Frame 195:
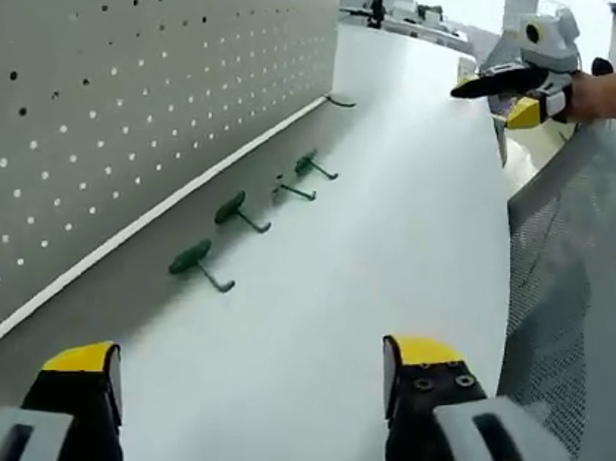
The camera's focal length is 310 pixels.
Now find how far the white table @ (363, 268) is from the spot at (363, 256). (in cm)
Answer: 1.4
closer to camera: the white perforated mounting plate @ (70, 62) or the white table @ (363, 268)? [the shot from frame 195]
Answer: white perforated mounting plate
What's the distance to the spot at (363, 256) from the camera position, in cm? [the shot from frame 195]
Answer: 28.6
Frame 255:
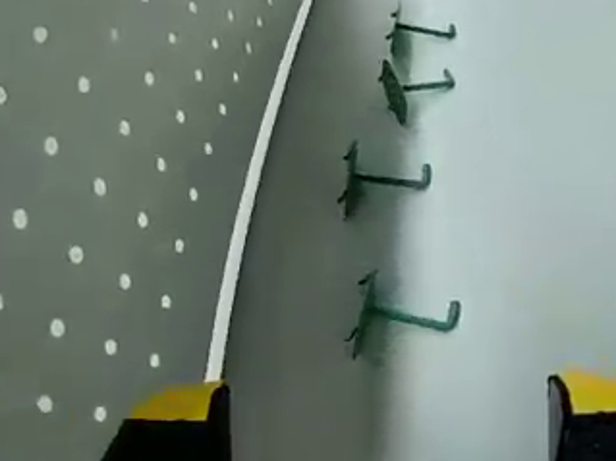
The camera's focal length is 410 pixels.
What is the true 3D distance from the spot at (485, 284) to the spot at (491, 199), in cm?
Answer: 4.5
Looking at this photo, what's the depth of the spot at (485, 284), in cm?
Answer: 17.3
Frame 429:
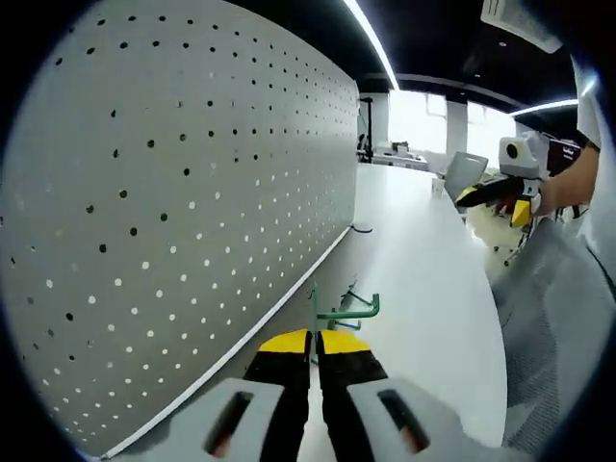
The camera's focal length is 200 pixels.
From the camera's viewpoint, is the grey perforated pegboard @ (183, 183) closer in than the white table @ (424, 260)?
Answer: Yes.
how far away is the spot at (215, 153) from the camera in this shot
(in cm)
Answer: 14.2
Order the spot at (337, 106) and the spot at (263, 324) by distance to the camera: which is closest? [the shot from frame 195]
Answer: spot at (263, 324)
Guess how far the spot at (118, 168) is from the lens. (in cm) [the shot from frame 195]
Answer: 22.1
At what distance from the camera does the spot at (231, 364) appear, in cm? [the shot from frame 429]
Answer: 19.1
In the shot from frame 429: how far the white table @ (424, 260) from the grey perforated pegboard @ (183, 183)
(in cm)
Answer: 42.8
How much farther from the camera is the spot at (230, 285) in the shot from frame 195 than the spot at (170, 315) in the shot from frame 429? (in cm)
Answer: 11.3
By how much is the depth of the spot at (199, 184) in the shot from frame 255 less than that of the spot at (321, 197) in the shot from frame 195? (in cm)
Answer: 14.6
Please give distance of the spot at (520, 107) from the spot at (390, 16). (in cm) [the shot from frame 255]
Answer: 12.1
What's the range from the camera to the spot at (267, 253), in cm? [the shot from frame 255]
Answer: 22.1
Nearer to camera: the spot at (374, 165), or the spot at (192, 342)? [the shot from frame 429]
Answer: spot at (192, 342)
